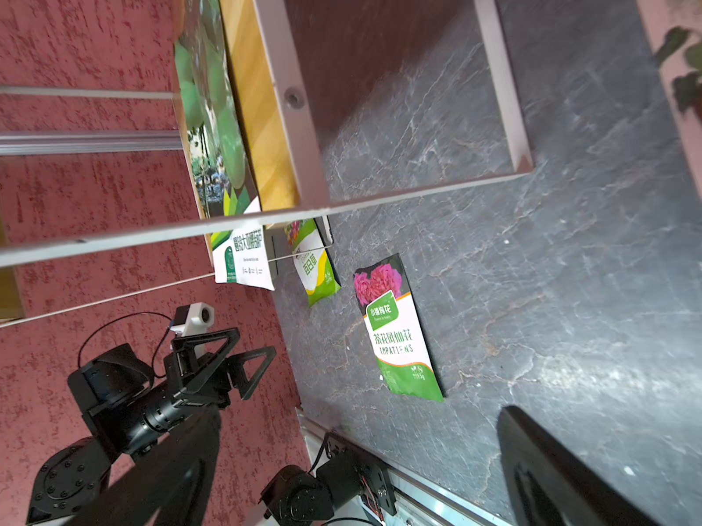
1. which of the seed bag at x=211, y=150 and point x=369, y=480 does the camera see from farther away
The farther one is point x=369, y=480.
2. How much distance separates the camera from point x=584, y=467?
About 6.6 cm from the camera.
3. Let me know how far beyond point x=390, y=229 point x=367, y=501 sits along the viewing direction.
14.9 cm, approximately.
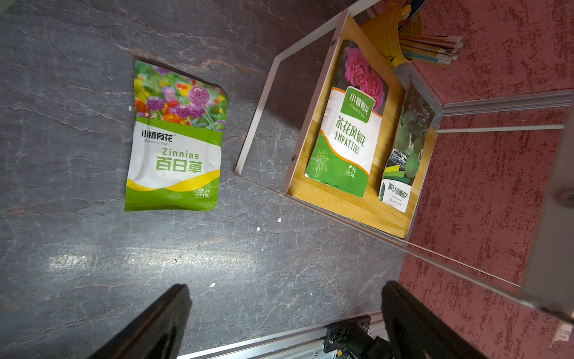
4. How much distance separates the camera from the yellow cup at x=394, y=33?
About 34.8 cm from the camera.
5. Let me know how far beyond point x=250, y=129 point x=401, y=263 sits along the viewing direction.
40.0 cm, approximately.
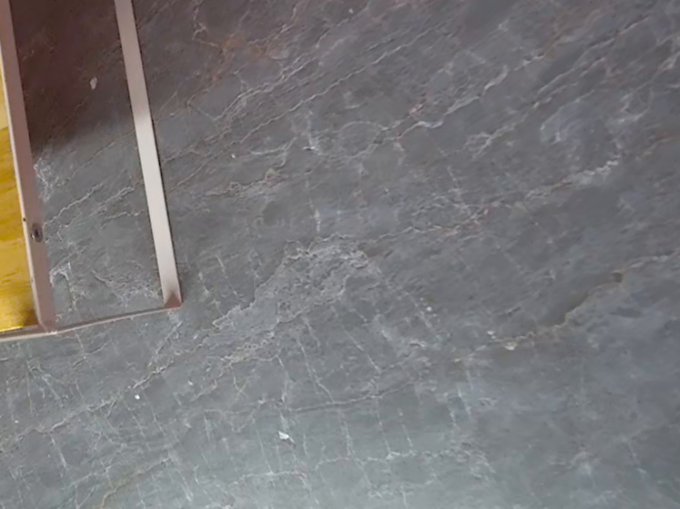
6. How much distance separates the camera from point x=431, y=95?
About 37.2 cm from the camera.
